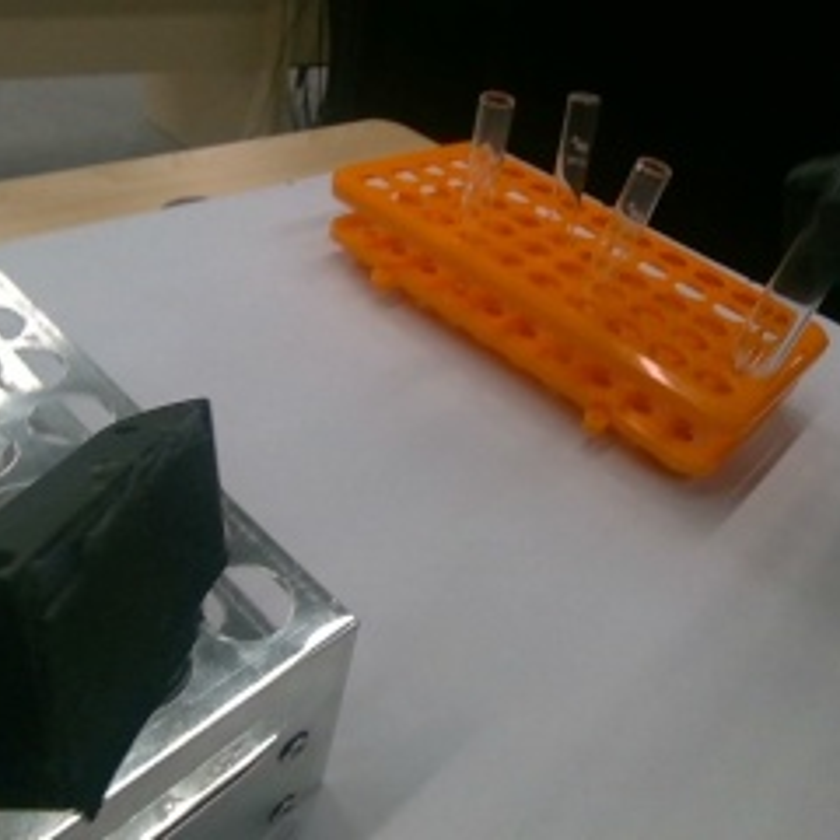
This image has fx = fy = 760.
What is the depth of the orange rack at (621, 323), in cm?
36.8
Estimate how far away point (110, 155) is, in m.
1.92
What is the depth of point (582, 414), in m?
0.36
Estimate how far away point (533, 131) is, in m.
1.32
